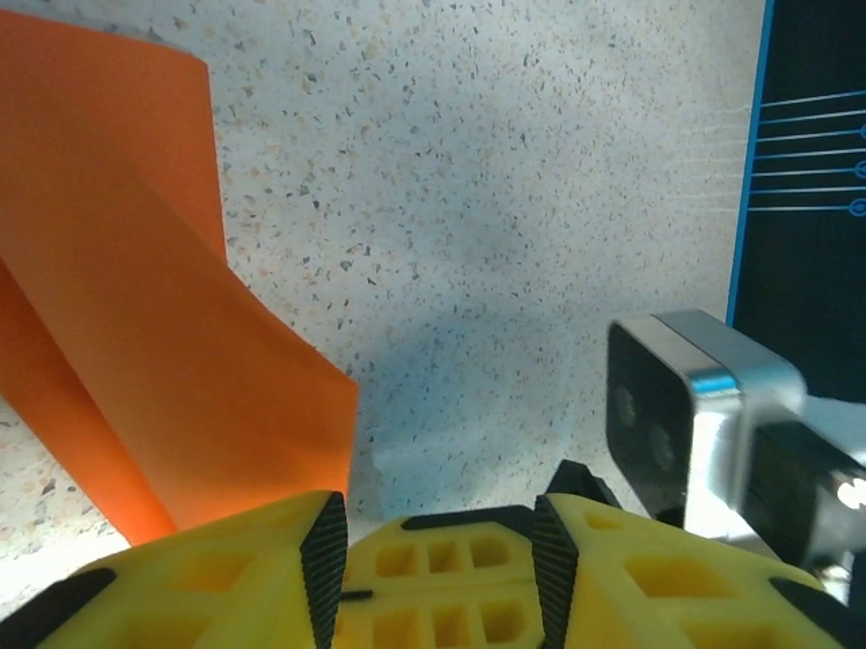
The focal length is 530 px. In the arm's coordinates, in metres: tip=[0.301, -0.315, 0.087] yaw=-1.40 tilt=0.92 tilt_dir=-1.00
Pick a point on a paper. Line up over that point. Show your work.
Paper: at (137, 271)
Going straight down, the gripper lands at: (231, 424)
Offset right in the picture: about -0.021 m
Offset up in the picture: about 0.041 m
Picture right, in the arm's axes = (cos(yaw), sin(yaw)) = (cos(-1.40), sin(-1.40)) = (0.170, -0.985)
Picture up, in the arm's axes = (-sin(yaw), cos(yaw)) = (0.985, 0.170)
Move = offset right * picture right + offset up * picture up = -0.021 * (0.170, -0.985) + 0.041 * (0.985, 0.170) = (0.037, 0.028) m
Target = tip + move = (0.301, -0.315) + (0.037, 0.028) = (0.338, -0.287) m
Distance to move = sqrt(0.037^2 + 0.028^2) = 0.046 m
Lined up before moving (within 0.02 m)? 0.046 >= 0.02, so no
